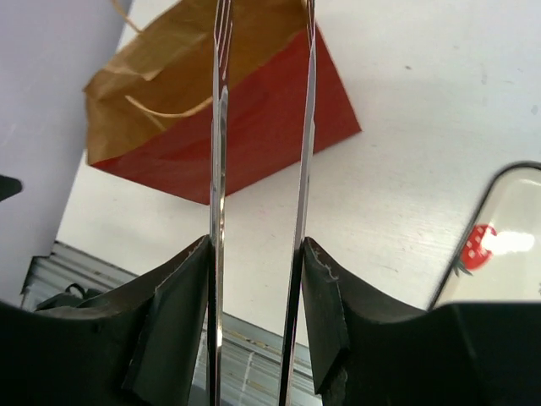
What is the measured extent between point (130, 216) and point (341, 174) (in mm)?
465

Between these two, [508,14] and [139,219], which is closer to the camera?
[508,14]

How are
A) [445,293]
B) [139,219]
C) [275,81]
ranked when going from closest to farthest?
[275,81] < [445,293] < [139,219]

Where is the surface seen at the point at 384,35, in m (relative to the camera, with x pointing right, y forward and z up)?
(0.197, 0.570, 0.300)

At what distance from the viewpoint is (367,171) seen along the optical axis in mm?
539

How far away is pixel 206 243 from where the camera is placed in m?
0.136

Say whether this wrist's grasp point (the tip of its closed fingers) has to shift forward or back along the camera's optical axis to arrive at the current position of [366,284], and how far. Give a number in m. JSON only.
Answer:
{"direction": "back", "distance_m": 0.056}

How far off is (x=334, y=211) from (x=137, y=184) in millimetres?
445

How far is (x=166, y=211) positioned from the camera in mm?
687

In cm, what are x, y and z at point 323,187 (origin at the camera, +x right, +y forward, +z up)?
(8.9, 56.3, 3.5)

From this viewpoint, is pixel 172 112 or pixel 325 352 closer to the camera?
pixel 325 352

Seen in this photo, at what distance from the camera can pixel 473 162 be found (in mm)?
479

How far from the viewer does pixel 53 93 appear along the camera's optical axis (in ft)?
2.539

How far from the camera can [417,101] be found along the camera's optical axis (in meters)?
0.528

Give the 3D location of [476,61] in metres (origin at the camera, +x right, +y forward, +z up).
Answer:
(0.317, 0.505, 0.226)

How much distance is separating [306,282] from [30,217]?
87.9 centimetres

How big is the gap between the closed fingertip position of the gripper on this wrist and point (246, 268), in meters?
0.453

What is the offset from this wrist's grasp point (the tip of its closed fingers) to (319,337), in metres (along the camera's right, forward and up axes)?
(0.021, -0.051, -0.022)

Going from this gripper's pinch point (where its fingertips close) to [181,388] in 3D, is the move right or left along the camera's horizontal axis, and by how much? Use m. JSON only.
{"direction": "left", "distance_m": 0.020}

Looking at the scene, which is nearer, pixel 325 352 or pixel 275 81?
pixel 325 352

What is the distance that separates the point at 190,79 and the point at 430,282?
0.465 meters

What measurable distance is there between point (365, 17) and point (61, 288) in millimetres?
869

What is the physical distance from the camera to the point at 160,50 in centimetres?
44.2

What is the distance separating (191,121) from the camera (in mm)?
377

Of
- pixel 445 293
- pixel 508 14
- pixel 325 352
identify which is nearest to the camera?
pixel 325 352

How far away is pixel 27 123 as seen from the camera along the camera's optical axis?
73.8 centimetres

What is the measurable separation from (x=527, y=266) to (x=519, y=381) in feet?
1.680
